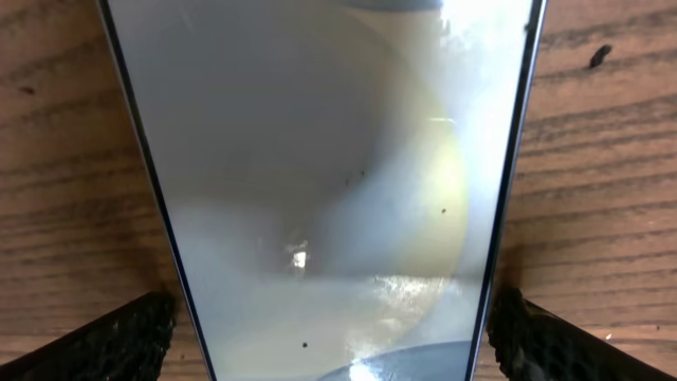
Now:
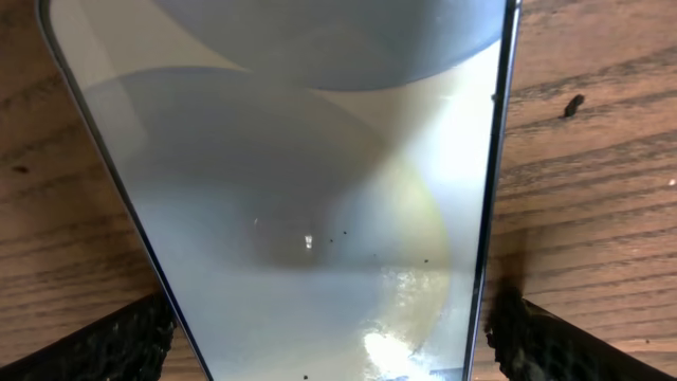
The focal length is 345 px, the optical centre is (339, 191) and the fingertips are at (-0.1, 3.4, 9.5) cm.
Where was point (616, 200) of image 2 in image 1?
[636, 164]
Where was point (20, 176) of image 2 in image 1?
[27, 97]
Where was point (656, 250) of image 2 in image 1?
[671, 222]
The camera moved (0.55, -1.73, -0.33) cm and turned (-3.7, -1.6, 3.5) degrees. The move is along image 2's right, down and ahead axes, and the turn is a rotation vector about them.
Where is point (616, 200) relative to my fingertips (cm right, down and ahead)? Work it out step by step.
Same point in image 1: (636, 164)
Lens distortion: small
Corrected for the turn = (636, 164) rotated by (3.7, 1.6, -3.5) degrees = (653, 121)
Disparity in y = 121 - 200 = -79 px
Pixels from centre = 121 - 191 = -70 px
Depth = (focal length * move down - pixels from centre * move ahead) / disparity = (345 * (-1.73) - (-70) * (-0.33)) / (-79) = (-596.85 - 23.1) / (-79) = -619.95 / (-79) = 7.8 cm
Right of the camera = (x - centre x) * depth / focal length = (616 - 339) * 7.8 / 345 = 6.3 cm
Down from the camera = (y - centre y) * depth / focal length = (200 - 191) * 7.8 / 345 = 0.2 cm
Offset = (right, down, depth) - fingertips = (6.3, 0.2, 7.8) - (-0.1, 3.4, 9.5) = (6.4, -3.2, -1.7) cm
Is that point where the fingertips would close? no
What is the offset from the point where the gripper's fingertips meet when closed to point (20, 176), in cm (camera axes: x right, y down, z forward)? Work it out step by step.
Same point in image 1: (27, 97)
Lens distortion: small
Corrected for the turn = (27, 97) rotated by (3.7, 1.6, -3.5) degrees = (33, 94)
Disparity in y = 94 - 176 = -82 px
Pixels from centre = 94 - 191 = -97 px
Depth = (focal length * move down - pixels from centre * move ahead) / disparity = (345 * (-1.73) - (-97) * (-0.33)) / (-82) = (-596.85 - 32.01) / (-82) = -628.86 / (-82) = 7.7 cm
Right of the camera = (x - centre x) * depth / focal length = (20 - 339) * 7.7 / 345 = -7.1 cm
Down from the camera = (y - centre y) * depth / focal length = (176 - 191) * 7.7 / 345 = -0.3 cm
Offset = (right, down, depth) - fingertips = (-7.1, -0.3, 7.7) - (-0.1, 3.4, 9.5) = (-7.0, -3.7, -1.8) cm
Is that point where the fingertips would close? no
